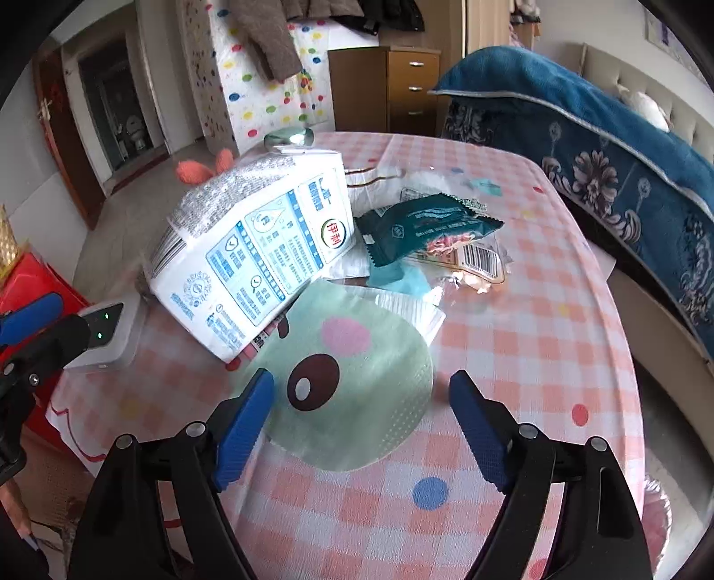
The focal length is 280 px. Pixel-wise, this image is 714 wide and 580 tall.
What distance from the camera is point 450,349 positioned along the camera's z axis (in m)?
0.167

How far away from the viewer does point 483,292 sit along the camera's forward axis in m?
0.193

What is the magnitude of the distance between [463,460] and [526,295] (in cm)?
13.6

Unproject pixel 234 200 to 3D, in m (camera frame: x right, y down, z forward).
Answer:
(-0.061, -0.050, 0.116)

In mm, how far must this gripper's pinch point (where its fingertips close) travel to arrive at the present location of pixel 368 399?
16

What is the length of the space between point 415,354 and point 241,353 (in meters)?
0.109

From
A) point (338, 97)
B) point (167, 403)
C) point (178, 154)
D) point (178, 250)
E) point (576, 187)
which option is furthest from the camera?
point (178, 154)

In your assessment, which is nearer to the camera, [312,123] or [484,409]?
[484,409]

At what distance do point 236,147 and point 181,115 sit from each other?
64.92 inches

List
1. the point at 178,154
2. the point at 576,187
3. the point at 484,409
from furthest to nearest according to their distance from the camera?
the point at 178,154, the point at 576,187, the point at 484,409

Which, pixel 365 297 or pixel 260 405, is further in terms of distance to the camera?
pixel 365 297

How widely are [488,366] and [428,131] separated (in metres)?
1.581

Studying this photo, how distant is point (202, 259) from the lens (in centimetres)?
11.4

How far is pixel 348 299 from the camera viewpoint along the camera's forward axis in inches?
6.43

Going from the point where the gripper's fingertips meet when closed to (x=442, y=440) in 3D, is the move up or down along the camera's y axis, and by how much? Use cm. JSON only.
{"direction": "down", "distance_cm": 3.8}

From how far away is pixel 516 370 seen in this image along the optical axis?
0.507ft

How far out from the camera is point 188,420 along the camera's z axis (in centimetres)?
14.0

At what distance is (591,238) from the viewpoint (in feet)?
1.276

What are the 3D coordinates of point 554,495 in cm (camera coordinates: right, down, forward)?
(11.4, 11.3, 10.1)

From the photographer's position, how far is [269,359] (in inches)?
6.12

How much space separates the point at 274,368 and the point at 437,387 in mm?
96

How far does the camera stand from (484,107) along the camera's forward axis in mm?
359

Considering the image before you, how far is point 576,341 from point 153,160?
10.534 feet

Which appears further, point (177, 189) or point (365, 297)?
point (177, 189)

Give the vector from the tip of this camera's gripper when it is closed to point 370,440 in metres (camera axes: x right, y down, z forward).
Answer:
(0.004, 0.033, 0.000)

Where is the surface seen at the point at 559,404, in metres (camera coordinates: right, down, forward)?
(0.130, 0.065, 0.136)

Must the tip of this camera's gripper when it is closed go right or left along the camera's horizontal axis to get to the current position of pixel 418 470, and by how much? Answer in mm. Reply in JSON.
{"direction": "right", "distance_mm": 29}
